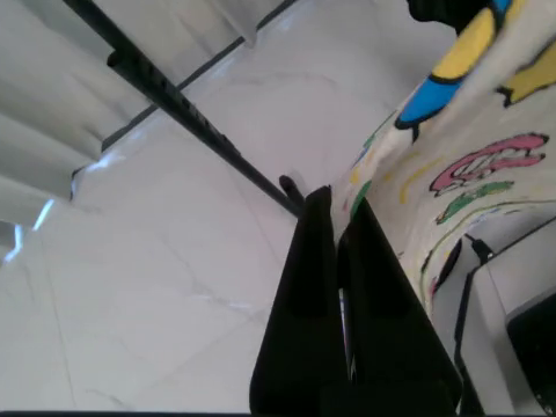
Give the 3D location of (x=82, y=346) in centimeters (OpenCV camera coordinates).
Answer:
(-63.8, 45.6, 125.9)

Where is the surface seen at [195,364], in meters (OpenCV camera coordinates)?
(-0.237, 0.450, 1.091)

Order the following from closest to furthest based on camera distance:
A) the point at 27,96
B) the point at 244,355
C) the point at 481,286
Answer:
1. the point at 481,286
2. the point at 244,355
3. the point at 27,96

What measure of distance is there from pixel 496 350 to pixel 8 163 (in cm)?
155.1

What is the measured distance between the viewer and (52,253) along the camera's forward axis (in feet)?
4.774

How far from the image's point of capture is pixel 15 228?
156.7cm

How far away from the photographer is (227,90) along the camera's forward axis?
139.5cm

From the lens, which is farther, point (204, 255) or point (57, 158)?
point (57, 158)

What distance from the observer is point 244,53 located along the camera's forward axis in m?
1.421

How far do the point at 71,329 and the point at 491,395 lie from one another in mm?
1269

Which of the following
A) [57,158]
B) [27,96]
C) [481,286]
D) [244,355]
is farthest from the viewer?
[57,158]

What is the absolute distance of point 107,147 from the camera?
60.28 inches

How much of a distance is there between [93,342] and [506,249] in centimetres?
123.0

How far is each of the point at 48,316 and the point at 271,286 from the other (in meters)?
0.853

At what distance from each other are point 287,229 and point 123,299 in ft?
1.982

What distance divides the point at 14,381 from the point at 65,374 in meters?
0.231

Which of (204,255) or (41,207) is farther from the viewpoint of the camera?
(41,207)

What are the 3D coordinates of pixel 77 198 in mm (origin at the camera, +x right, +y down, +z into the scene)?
(-783, -37, 1508)

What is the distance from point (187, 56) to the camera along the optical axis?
54.88 inches

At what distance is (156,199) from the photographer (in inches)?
53.11

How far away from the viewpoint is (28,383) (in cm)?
129.5

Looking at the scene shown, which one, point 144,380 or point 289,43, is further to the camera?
point 289,43

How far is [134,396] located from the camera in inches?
44.29
